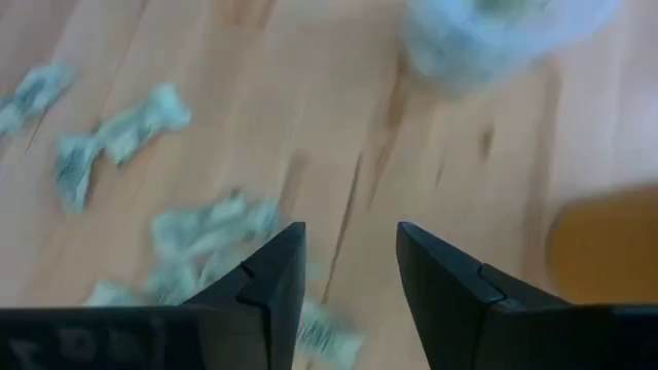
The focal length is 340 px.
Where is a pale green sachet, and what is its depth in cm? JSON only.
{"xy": [162, 114], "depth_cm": 21.5}
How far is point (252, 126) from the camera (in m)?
0.23
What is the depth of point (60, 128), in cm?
21.7
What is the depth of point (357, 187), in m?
0.22
